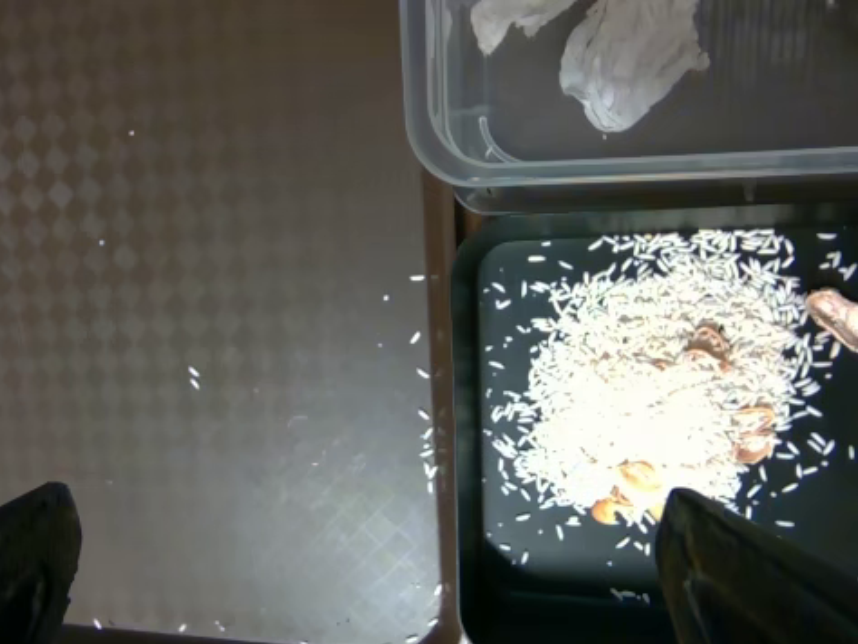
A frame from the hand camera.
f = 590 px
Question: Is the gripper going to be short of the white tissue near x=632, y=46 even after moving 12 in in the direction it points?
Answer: nope

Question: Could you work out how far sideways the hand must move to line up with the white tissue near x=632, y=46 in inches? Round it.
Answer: right 4

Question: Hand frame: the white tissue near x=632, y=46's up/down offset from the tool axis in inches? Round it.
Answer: up 3

